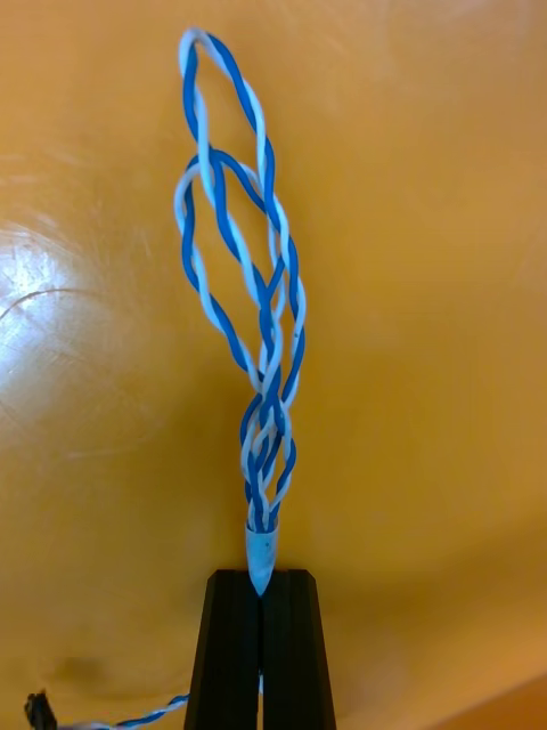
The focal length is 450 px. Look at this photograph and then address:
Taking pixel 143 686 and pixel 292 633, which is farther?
pixel 143 686

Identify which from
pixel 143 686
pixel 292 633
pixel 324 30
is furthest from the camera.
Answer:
pixel 143 686

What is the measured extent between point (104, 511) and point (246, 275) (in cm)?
5.7

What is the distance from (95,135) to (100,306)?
2.6 centimetres

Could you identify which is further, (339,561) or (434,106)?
(339,561)

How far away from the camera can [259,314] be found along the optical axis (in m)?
0.075

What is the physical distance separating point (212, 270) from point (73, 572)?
2.92 inches

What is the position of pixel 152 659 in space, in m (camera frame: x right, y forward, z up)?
(-0.028, 0.110, -0.073)

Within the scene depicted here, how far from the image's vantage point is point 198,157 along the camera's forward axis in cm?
6.5

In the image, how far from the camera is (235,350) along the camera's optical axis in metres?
0.077

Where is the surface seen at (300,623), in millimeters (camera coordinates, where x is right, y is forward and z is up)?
(7, 85, -49)

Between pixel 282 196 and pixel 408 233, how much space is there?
0.020 m

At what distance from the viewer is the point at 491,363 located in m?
0.078

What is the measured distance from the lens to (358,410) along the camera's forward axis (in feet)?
0.269

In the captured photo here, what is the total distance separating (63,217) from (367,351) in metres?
0.053

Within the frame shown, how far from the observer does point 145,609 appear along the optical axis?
103 mm

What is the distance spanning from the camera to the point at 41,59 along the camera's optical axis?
60 millimetres

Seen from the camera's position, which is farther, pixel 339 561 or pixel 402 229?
pixel 339 561

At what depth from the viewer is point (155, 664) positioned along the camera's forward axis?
4.37 inches

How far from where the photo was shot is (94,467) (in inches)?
3.42

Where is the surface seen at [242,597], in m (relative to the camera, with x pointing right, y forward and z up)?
(-0.004, 0.091, -0.047)

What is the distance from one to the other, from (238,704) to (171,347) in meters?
0.059

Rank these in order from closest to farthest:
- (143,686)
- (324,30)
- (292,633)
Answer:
1. (324,30)
2. (292,633)
3. (143,686)
